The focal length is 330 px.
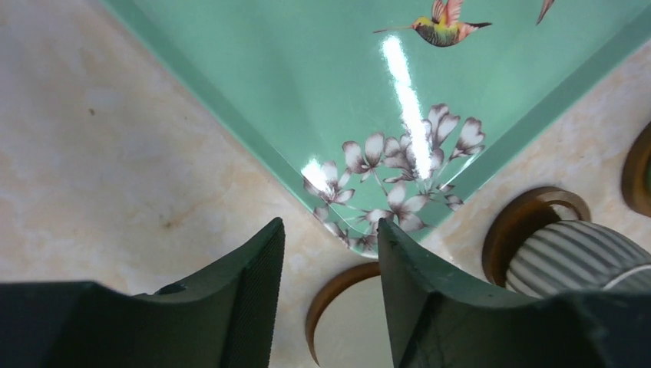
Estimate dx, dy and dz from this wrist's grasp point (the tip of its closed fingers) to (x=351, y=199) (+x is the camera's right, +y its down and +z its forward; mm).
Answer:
(15, -8, 93)

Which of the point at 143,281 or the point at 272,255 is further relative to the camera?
the point at 143,281

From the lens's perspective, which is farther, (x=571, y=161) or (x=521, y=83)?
(x=571, y=161)

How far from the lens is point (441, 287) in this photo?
7.4cm

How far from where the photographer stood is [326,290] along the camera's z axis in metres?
0.262

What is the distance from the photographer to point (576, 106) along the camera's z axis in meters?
0.271

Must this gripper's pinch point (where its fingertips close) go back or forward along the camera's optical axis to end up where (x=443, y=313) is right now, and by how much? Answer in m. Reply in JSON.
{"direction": "back", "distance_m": 0.085}

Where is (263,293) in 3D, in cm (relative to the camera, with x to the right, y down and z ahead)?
(-2.0, 3.3, 9.9)

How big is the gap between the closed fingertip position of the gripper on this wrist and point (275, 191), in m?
0.090

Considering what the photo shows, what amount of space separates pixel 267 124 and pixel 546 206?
0.246 meters

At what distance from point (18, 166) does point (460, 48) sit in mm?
281

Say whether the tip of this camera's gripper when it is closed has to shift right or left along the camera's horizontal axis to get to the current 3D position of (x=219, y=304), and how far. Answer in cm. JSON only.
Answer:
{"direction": "left", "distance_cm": 2.1}

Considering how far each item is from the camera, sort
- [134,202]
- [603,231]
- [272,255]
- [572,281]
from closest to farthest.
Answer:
[272,255]
[134,202]
[572,281]
[603,231]

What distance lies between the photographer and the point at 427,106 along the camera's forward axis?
23.3 centimetres

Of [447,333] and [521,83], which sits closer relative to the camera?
[447,333]

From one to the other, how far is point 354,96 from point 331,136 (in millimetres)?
30

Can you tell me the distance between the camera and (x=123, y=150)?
19.7cm

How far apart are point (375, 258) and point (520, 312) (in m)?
0.229

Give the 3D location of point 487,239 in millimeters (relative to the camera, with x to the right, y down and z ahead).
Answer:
(136, 49, 288)

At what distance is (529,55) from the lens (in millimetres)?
240

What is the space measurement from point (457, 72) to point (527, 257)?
15.5 centimetres

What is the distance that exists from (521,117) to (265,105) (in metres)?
0.196

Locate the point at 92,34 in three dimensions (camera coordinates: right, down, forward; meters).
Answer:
(-0.128, -0.080, 0.176)

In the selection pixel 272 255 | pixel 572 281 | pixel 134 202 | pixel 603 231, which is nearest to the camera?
pixel 272 255

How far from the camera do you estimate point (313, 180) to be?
23.0 cm

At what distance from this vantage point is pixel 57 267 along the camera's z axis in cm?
20.9

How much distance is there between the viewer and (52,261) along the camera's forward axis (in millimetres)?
207
